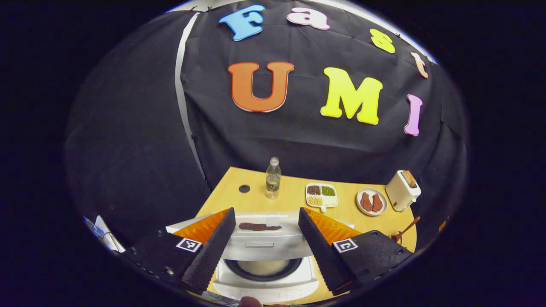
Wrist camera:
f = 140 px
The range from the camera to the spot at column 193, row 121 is 688mm.
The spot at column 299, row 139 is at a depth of 675mm.
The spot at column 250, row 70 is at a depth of 528mm.
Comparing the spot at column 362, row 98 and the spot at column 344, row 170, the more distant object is the spot at column 344, row 170.
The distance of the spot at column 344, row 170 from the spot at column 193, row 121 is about 958mm.
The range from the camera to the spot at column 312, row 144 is 679mm.
